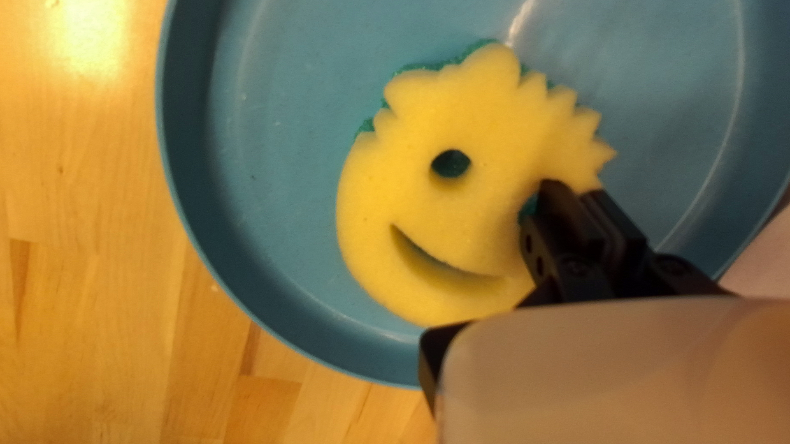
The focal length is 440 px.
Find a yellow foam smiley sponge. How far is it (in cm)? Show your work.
Pixel: (481, 133)
Edge pixels: (381, 303), (536, 72)
Apparent span = √((536 − 381)² + (303 − 72)²) = 278 px
Real span ≈ 9.8 cm
Distance = focal length × real span / apparent span = 440 × 9.8 / 278 = 15.5 cm
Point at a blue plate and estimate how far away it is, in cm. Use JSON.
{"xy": [278, 67], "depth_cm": 16.3}
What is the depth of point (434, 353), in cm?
9.7
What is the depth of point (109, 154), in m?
0.173
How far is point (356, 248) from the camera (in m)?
0.161
